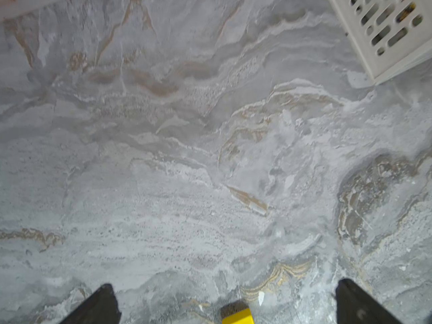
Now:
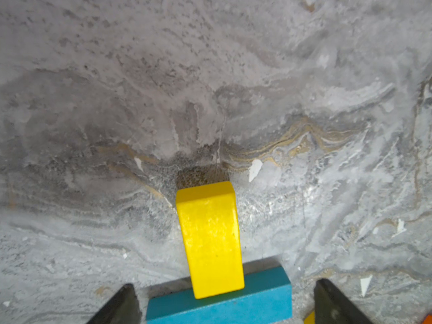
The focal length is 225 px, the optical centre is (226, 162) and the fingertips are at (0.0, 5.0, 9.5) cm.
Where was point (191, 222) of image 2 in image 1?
out of view
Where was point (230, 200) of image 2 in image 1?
[250, 319]
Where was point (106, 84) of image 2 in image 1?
[184, 272]
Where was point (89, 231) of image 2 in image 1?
out of view
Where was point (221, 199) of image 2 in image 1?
[245, 320]
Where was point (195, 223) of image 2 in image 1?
out of view
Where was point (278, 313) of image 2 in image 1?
out of view
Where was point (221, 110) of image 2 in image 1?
[236, 270]
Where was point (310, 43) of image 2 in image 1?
[269, 229]
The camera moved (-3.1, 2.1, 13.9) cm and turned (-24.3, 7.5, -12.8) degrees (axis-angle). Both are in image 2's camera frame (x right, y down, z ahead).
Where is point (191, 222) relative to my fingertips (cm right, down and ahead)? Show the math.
Match in image 1: out of view, so can't triangulate
Depth ~ 10.9 cm
Right of the camera ~ -1.7 cm
Down from the camera ~ 2.7 cm
Offset = (right, down, depth) - fingertips = (-1.7, 2.7, 10.9) - (0.0, 5.0, 9.5) = (-1.7, -2.3, 1.4) cm
If I closed now, would that point be between the fingertips? no
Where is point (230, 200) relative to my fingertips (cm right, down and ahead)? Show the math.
Match in image 1: (250, 319)
Lens distortion: small, but non-square pixels can throw off triangulation
Depth ~ 10.9 cm
Right of the camera = (x - centre x) * depth / focal length = (230 - 226) * 10.9 / 225 = 0.2 cm
Down from the camera = (y - centre y) * depth / focal length = (200 - 162) * 10.9 / 225 = 1.8 cm
Offset = (right, down, depth) - fingertips = (0.2, 1.8, 10.9) - (0.0, 5.0, 9.5) = (0.2, -3.2, 1.4) cm
If I closed now, would that point be between the fingertips? no
